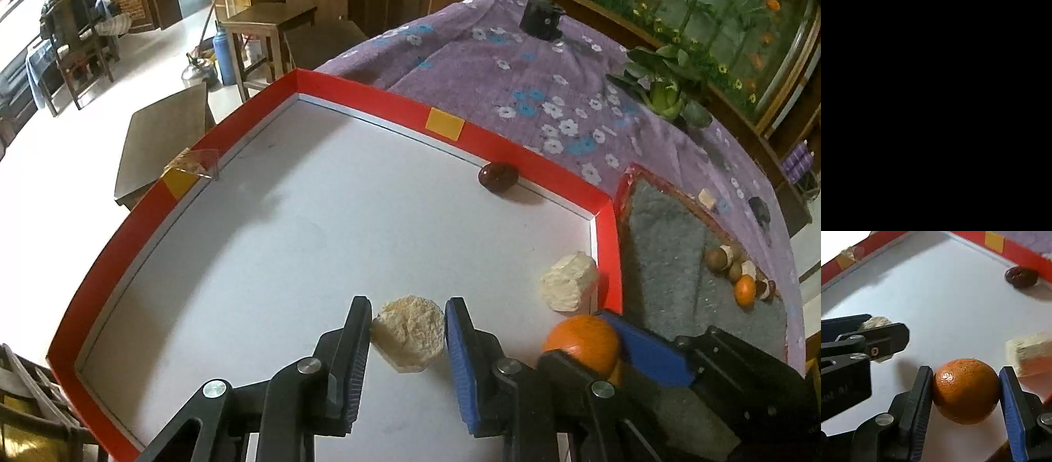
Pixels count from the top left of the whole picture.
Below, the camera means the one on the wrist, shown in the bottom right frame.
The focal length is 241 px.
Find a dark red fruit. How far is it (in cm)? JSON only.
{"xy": [1019, 276], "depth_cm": 20.5}
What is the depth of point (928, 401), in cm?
10.1
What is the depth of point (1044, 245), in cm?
25.8
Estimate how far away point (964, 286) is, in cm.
21.8
